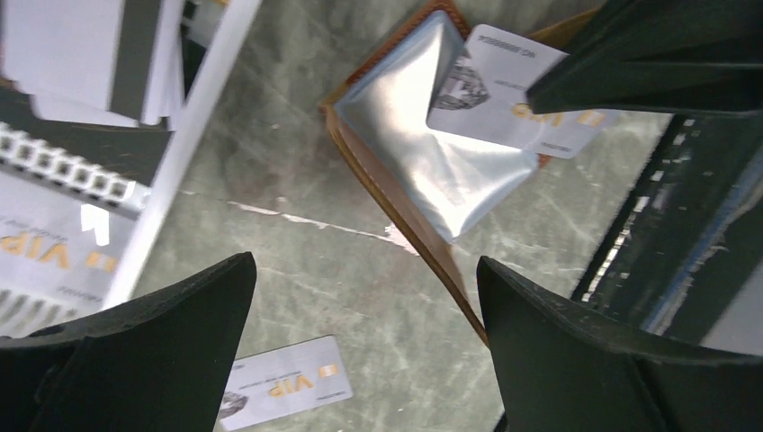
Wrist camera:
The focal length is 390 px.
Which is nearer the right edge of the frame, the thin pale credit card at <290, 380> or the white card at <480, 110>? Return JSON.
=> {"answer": "the white card"}
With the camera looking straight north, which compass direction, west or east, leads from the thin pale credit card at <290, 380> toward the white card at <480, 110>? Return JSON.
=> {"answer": "east"}
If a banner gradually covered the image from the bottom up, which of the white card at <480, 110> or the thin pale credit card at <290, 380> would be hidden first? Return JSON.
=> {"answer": "the thin pale credit card"}
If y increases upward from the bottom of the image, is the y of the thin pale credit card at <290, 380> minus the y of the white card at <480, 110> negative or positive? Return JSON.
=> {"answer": "negative"}
